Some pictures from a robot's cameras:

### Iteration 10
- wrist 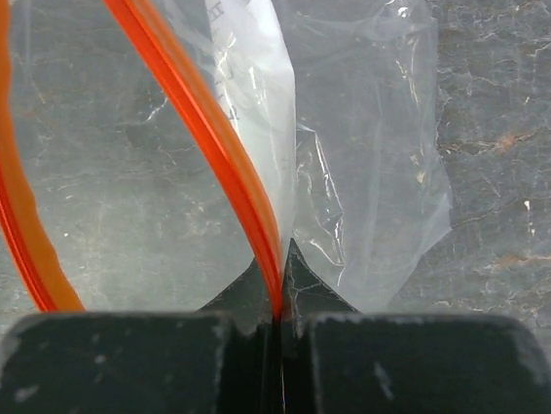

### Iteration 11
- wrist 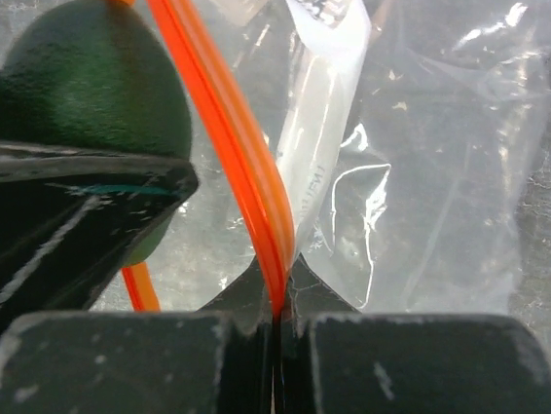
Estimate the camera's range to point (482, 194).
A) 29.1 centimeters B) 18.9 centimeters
A

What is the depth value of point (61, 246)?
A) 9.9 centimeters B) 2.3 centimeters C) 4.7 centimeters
A

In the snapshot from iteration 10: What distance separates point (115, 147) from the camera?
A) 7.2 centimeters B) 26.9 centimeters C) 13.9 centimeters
B

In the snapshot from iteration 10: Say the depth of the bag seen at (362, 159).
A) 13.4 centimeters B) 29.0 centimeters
B

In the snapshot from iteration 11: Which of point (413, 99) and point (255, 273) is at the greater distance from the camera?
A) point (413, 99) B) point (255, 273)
A

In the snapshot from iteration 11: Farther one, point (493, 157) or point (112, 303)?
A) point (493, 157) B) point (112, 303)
B

